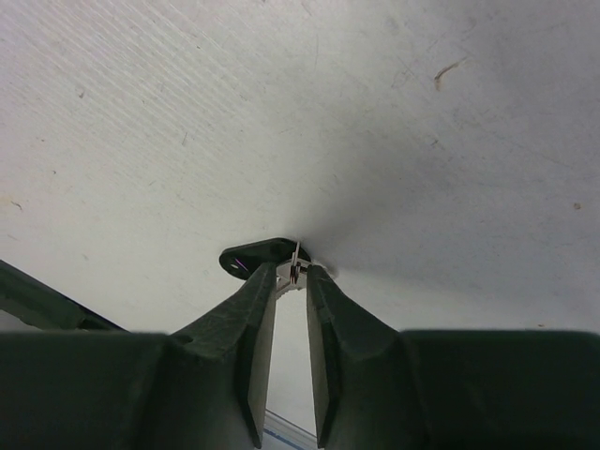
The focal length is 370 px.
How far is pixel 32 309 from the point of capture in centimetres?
35.4

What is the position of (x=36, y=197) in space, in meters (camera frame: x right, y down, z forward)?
(-0.136, -0.014, 0.190)

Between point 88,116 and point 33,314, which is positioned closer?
point 88,116

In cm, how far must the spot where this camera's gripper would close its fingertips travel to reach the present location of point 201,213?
4.6

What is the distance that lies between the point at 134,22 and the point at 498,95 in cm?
9.7

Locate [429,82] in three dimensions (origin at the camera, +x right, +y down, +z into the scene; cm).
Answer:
(3.2, -3.4, 9.0)

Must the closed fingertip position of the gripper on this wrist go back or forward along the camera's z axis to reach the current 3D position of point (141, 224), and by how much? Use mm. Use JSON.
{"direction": "forward", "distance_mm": 29}

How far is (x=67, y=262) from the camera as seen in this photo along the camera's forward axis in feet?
0.794

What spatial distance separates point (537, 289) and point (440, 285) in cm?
3.3

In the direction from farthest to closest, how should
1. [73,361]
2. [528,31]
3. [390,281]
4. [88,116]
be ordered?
[390,281], [88,116], [528,31], [73,361]

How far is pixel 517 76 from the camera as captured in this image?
8.3 cm

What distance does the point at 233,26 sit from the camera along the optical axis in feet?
0.307

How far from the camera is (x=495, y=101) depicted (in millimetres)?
89

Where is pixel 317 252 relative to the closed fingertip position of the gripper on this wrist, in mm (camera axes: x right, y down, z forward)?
(11, -7, 5)

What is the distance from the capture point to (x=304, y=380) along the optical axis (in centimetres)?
27.6

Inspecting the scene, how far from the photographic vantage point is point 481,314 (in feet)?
0.500

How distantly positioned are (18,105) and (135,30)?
0.241ft

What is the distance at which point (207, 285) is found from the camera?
206 millimetres

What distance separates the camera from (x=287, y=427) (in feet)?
1.299

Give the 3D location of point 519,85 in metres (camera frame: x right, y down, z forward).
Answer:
(0.051, -0.032, 0.084)

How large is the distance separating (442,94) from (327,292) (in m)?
0.061

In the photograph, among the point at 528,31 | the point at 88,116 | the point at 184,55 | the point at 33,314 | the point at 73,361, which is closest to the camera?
the point at 73,361

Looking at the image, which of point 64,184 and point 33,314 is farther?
point 33,314

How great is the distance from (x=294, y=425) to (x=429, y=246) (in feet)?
1.103

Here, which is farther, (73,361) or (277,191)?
(277,191)

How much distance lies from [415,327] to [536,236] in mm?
78

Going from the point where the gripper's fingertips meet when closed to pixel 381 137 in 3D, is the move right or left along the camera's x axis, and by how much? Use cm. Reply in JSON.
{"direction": "right", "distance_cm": 2.7}
